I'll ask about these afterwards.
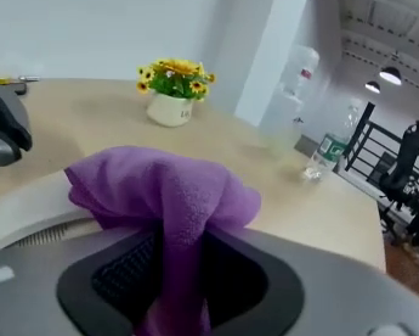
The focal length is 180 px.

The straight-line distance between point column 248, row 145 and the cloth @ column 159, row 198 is 0.442 m.
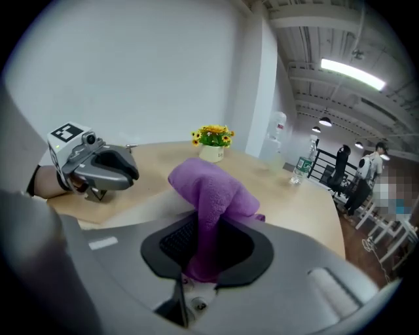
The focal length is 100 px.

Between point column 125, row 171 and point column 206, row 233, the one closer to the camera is point column 206, row 233.
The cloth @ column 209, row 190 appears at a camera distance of 0.094 m.
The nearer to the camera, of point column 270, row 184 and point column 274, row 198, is point column 274, row 198.
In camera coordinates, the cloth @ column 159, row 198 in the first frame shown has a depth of 0.100 m.
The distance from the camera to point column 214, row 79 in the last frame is 0.725 m.
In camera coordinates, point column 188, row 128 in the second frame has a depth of 0.790 m.
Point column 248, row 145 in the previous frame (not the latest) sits 0.512 m from the camera.
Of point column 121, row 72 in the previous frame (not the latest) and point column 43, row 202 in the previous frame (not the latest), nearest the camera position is point column 43, row 202 in the previous frame (not the latest).
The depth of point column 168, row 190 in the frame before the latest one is 0.095 m.
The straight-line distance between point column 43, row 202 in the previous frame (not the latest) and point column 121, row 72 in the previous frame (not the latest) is 0.762 m.
